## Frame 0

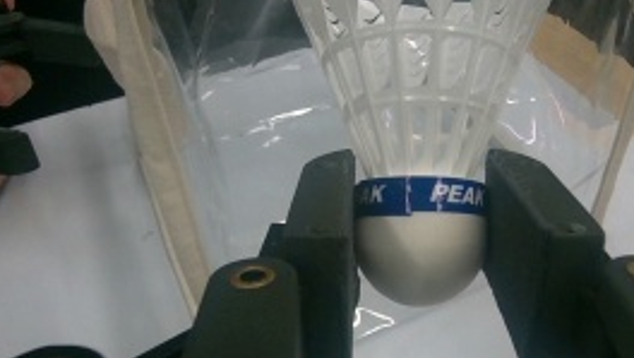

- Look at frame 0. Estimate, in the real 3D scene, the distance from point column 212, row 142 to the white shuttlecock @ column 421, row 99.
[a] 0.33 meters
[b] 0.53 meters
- a
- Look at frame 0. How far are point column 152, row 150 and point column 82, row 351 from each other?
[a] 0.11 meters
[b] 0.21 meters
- a
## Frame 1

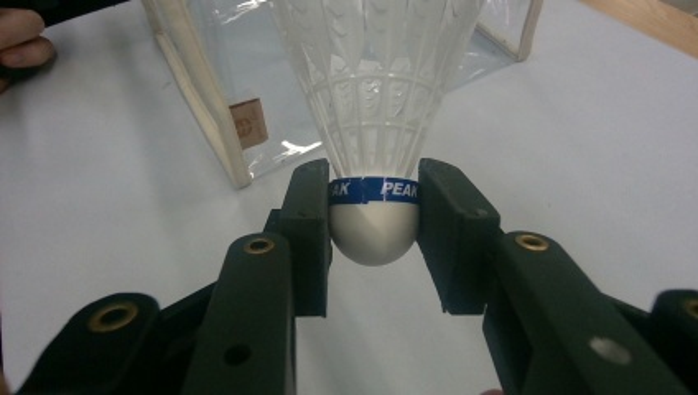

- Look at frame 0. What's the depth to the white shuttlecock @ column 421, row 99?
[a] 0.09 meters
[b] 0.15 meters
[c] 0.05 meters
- a
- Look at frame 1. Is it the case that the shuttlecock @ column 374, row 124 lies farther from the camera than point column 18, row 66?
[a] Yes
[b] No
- b
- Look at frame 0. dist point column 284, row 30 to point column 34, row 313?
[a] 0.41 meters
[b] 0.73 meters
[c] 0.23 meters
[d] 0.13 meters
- c
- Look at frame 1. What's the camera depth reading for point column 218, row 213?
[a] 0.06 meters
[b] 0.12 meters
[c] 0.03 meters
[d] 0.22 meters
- d
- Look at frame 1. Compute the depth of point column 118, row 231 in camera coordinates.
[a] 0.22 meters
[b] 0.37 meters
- a
